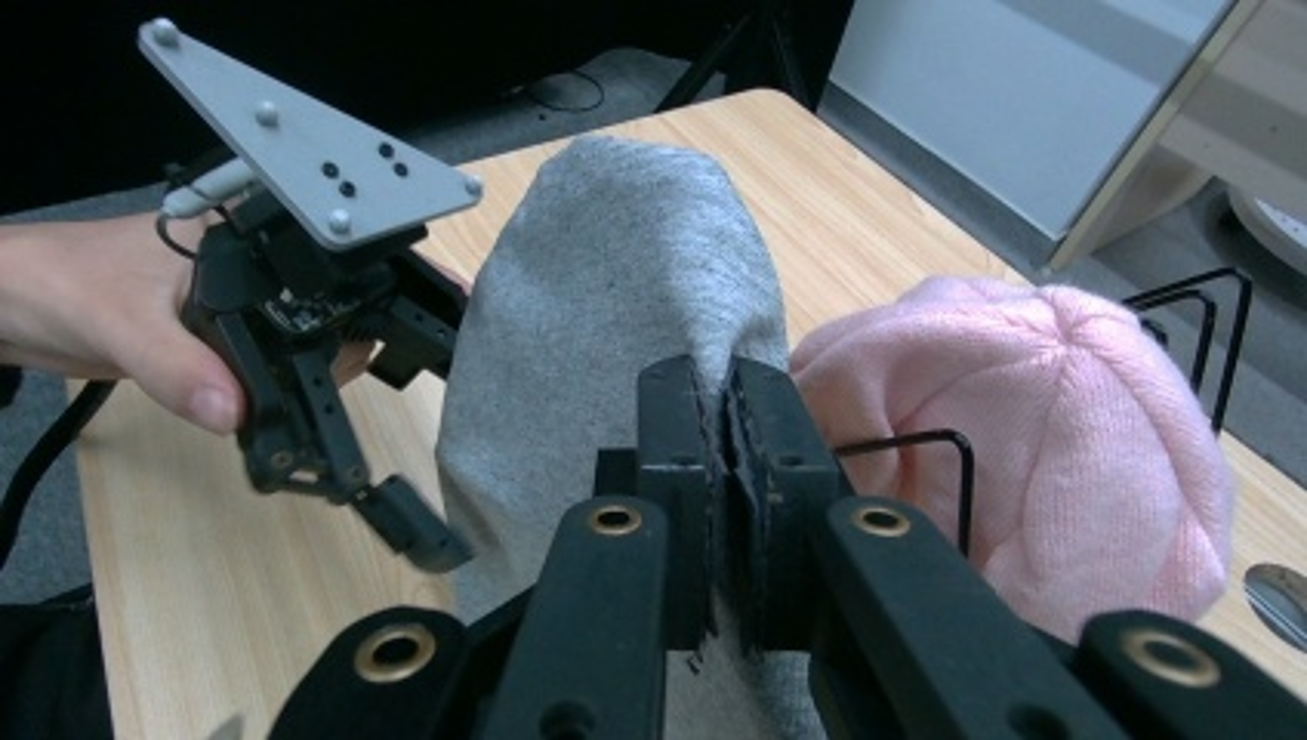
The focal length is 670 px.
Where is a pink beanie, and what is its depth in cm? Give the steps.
Position in the image: (1018, 365)
Opposite edges: (975, 508), (1139, 323)
Apparent span = √((1139 − 975)² + (508 − 323)²) = 247 px
True span ≈ 6.5 cm
Depth = focal length × true span / apparent span = 670 × 6.5 / 247 = 17.6 cm
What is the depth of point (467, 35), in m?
1.462
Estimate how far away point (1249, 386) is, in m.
1.275
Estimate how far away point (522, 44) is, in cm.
155.7
